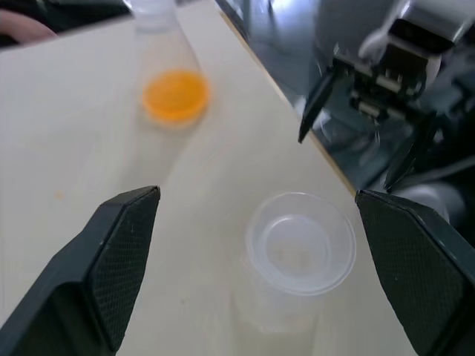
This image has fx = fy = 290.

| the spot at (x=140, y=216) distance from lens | 3.2 inches |
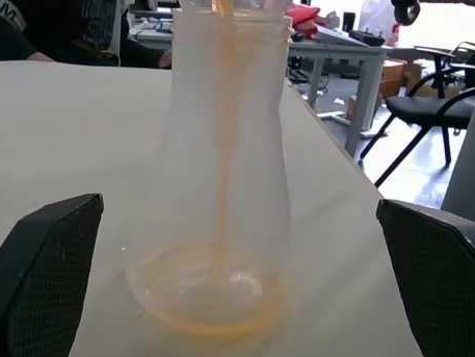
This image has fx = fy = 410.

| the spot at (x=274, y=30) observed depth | 5.5 inches |
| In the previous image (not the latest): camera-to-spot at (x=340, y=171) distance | 14.1 inches |
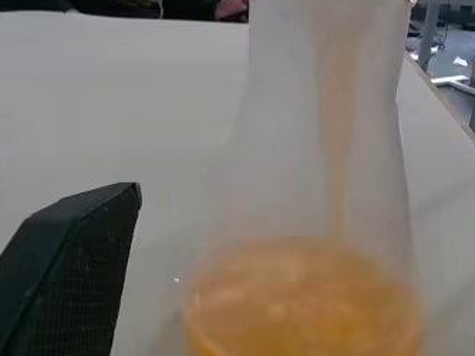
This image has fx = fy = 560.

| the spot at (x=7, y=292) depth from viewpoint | 2.6 inches |
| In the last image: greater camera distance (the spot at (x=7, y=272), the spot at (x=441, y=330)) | The spot at (x=441, y=330) |
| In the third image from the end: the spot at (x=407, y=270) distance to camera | 2.9 inches |
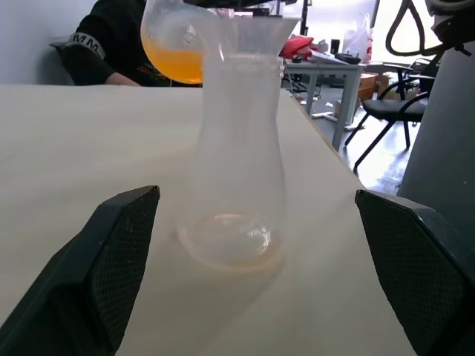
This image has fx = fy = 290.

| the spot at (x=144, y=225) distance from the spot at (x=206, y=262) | 4.3 inches |
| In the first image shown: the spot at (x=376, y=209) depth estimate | 3.5 inches |
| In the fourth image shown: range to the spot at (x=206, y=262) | 7.4 inches |
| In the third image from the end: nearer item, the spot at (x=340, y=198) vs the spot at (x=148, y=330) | The spot at (x=148, y=330) |
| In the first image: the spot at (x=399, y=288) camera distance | 3.0 inches |
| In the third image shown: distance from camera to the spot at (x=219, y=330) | 7.7 inches |
